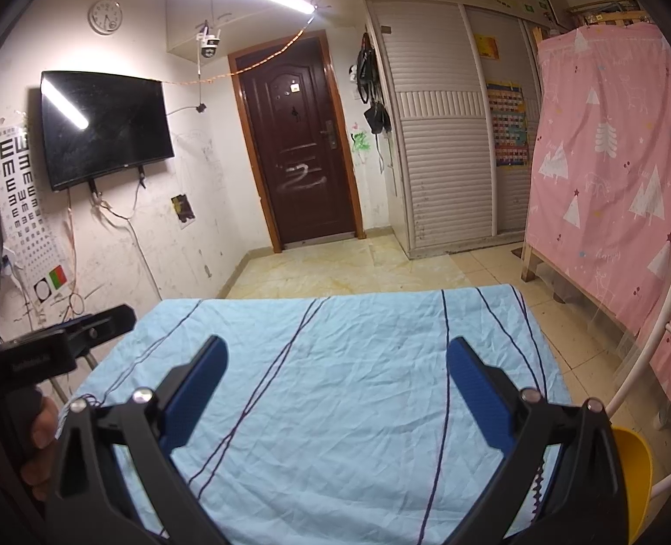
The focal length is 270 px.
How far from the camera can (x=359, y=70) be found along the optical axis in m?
1.442

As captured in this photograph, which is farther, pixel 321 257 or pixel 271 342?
pixel 321 257

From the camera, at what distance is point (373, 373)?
230mm

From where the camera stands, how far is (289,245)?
266.2cm

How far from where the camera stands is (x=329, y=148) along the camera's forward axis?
2226mm

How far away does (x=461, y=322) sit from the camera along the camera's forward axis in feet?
0.844

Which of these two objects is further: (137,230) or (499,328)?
(137,230)

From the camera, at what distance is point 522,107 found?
1420 millimetres

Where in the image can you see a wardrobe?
[445, 133]

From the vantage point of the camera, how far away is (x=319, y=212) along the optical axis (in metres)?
2.511

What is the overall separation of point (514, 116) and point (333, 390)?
228.6 centimetres

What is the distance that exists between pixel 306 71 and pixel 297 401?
254.7 centimetres

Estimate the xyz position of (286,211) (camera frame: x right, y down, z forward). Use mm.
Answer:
(-476, -590, 2507)

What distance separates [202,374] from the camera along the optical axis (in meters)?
0.083

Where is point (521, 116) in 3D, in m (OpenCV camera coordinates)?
(1.476, -1.227, 1.458)

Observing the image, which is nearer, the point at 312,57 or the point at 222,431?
the point at 222,431

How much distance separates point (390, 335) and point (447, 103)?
1.845m

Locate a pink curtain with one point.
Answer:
(606, 167)

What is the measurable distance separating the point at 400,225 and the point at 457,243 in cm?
48.0
